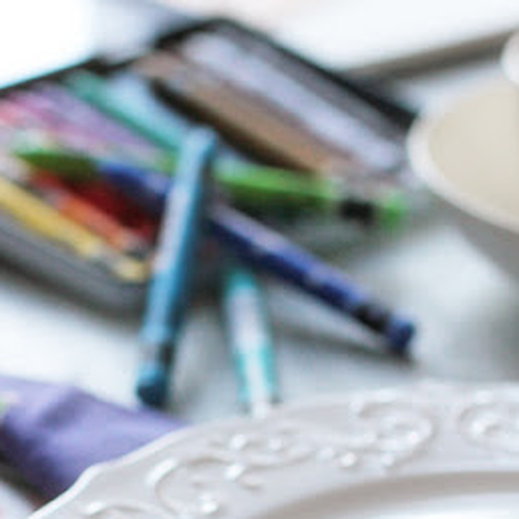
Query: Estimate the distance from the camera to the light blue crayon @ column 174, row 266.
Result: 58.8 cm.
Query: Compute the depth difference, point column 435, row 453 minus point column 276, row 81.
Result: -19.2 cm.
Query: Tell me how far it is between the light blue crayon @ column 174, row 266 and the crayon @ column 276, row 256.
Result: 3.0 cm.
